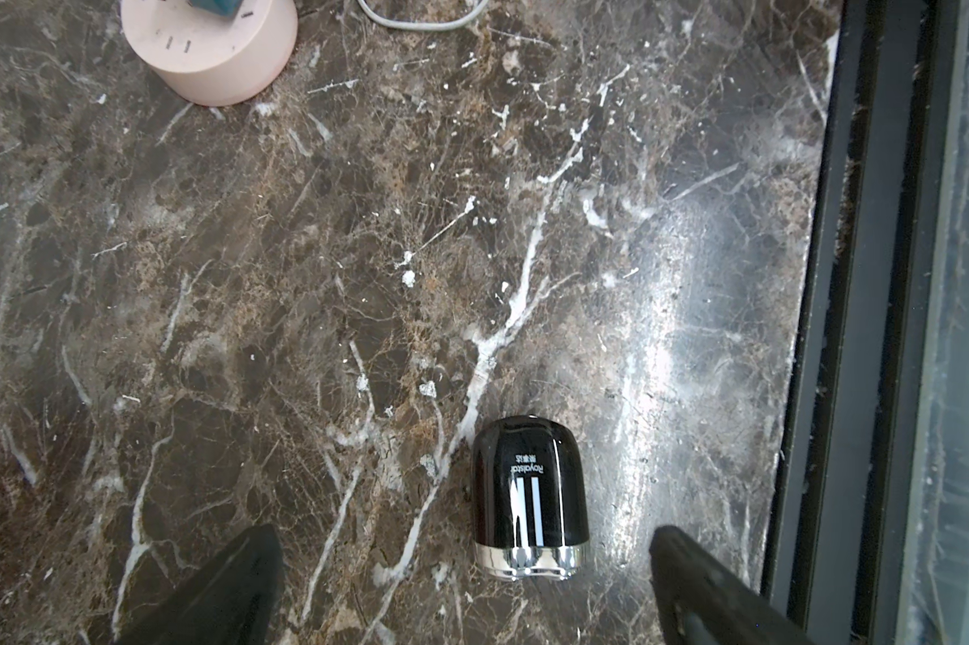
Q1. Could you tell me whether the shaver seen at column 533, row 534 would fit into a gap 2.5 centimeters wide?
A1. no

